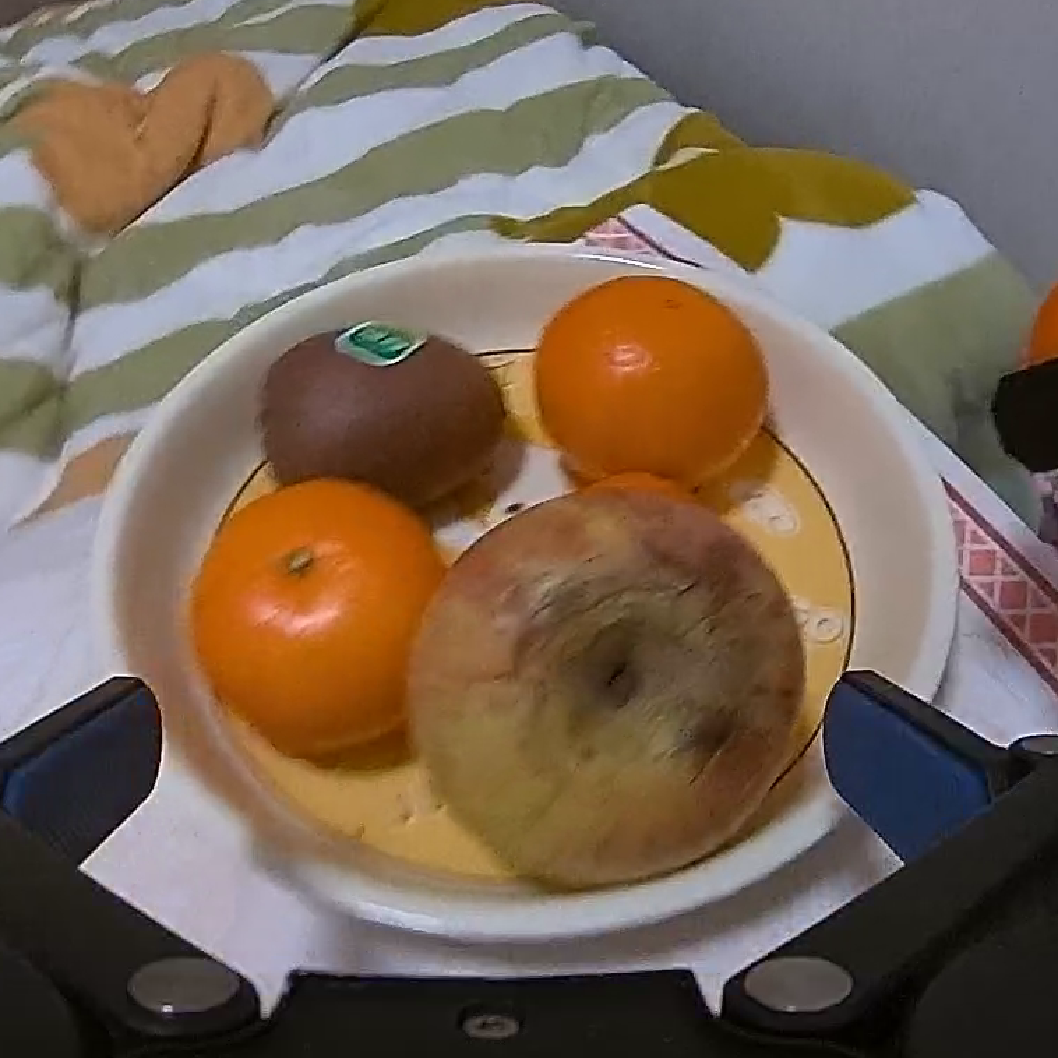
Query: After rotating the image 180 degrees, is the brown kiwi located at (381, 405) on the right or left of the brownish apple located at (606, 663)?
[A] right
[B] left
Result: A
Query: Which side of the cream plate located at (839, 500) do I nudge, right or left, so it ends up closer to the middle of the image?
[A] right
[B] left
Result: A
Query: If someone at the camera is told to take the rightmost of the two, which do they pick, the brownish apple located at (606, 663) or the brown kiwi located at (381, 405)?
[A] the brown kiwi
[B] the brownish apple
Result: B
